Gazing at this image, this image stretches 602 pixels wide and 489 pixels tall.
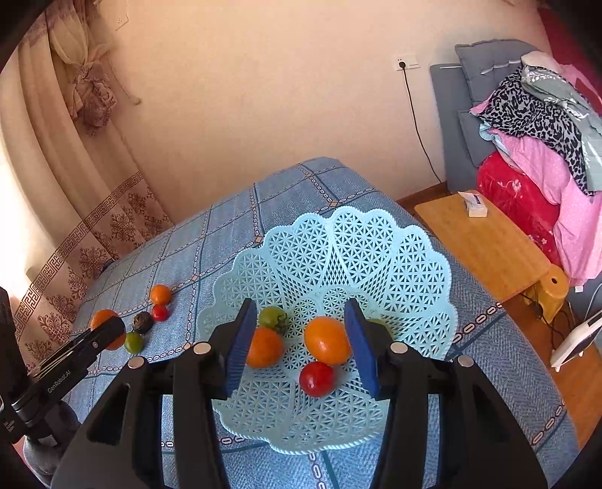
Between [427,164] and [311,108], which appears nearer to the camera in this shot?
[311,108]

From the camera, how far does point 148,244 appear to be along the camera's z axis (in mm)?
566

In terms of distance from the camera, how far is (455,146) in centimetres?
106.0

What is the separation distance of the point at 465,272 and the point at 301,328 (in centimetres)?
17.8

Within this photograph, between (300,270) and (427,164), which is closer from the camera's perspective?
(300,270)

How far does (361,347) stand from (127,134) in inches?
53.26

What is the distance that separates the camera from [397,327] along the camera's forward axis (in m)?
0.169

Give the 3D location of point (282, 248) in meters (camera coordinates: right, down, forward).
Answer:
(-0.017, 0.001, 0.254)

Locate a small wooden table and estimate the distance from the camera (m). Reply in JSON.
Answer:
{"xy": [485, 245], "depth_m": 0.656}

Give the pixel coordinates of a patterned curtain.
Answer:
(57, 181)

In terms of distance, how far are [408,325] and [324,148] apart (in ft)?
3.683

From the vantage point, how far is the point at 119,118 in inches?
31.03

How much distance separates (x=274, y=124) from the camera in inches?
39.92

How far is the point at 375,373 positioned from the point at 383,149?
132.7 centimetres

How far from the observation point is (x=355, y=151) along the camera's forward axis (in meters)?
1.157

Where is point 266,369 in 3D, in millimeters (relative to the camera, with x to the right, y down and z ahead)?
(-29, 111, 187)

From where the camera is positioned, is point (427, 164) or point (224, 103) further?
point (427, 164)

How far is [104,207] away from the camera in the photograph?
2.198ft

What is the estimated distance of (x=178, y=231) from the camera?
540 mm

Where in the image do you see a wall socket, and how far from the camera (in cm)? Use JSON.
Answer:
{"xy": [409, 62], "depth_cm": 86.0}
